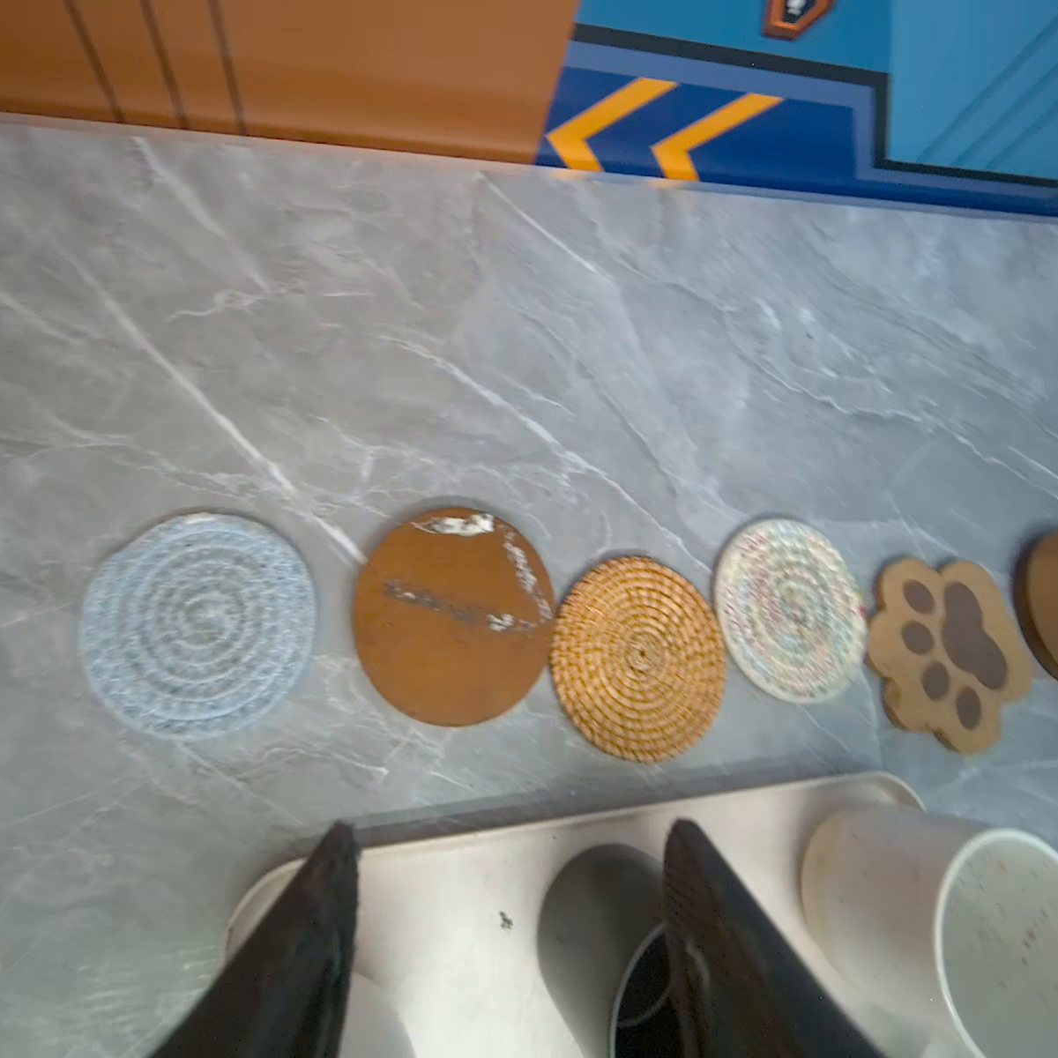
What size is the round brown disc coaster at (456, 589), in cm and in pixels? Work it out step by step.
True size ~ 10.7 cm
Edge pixels: (353, 617), (553, 617)
Size in the image = 553 - 353 = 200 px
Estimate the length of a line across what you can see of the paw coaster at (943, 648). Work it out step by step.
True size ~ 11.3 cm
Edge pixels: (944, 744), (955, 562)
Size in the image = sqrt((955 - 944)**2 + (744 - 562)**2) = 182 px
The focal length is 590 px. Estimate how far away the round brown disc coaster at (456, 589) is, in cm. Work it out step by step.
Depth = focal length * true size / size in the image = 590 * 10.7 / 200 = 31.6 cm
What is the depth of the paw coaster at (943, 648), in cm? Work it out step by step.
Depth = focal length * true size / size in the image = 590 * 11.3 / 182 = 36.6 cm
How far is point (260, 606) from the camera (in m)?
0.303
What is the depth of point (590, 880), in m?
0.278
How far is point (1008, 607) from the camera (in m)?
0.413
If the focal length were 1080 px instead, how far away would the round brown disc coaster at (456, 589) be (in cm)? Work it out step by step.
Depth = focal length * true size / size in the image = 1080 * 10.7 / 200 = 57.8 cm
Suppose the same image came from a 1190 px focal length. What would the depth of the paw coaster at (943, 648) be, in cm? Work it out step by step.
Depth = focal length * true size / size in the image = 1190 * 11.3 / 182 = 73.9 cm
